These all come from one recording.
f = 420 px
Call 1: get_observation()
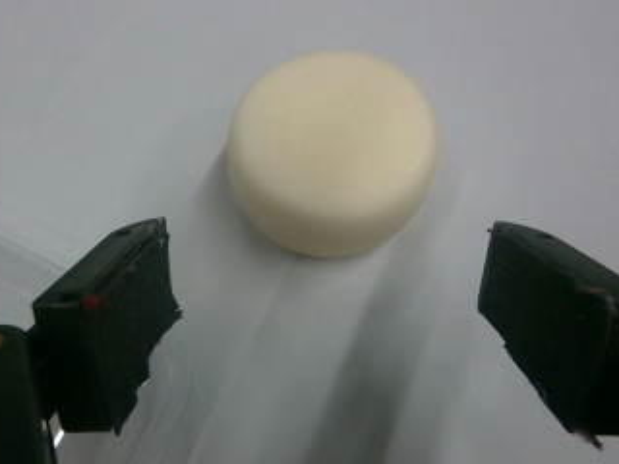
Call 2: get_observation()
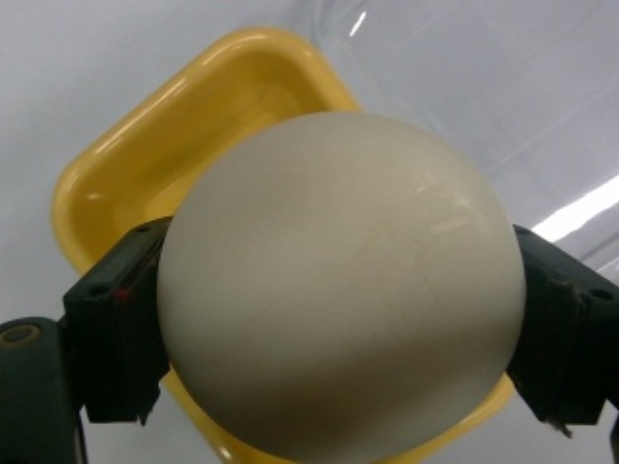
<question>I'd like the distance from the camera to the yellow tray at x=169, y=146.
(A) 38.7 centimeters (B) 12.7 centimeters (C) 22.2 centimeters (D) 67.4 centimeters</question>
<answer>B</answer>
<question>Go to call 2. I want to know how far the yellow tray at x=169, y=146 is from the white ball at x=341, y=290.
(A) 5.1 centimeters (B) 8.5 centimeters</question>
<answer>B</answer>
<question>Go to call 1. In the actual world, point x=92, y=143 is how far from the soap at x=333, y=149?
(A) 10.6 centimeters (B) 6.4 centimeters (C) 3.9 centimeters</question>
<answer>A</answer>
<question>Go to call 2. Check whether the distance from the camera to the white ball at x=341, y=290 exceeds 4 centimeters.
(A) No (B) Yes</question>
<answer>B</answer>
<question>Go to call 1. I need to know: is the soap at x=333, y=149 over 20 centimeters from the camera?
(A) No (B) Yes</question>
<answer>A</answer>
